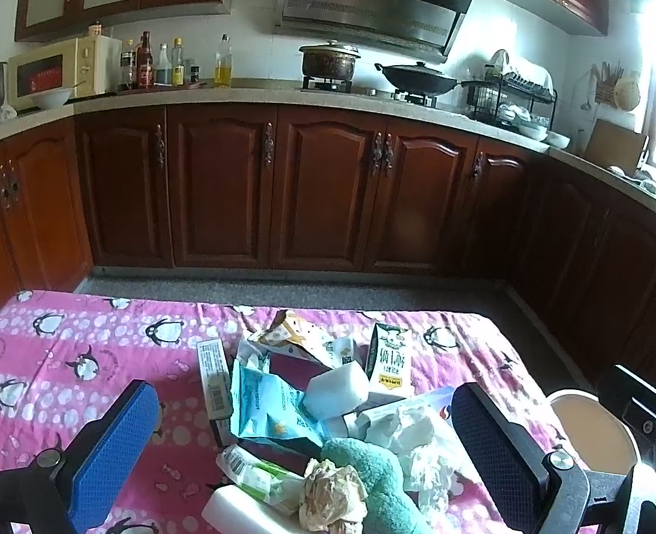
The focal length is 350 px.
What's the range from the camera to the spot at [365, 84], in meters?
1.607 meters or so.
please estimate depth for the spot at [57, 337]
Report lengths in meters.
About 0.365 meters from the camera.
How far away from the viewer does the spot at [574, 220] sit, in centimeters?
The camera is 119.9 centimeters from the spot at [574, 220].
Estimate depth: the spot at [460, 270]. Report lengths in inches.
63.0 inches.
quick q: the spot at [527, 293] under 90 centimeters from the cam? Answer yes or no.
No.
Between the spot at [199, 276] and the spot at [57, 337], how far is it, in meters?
approx 1.054 meters
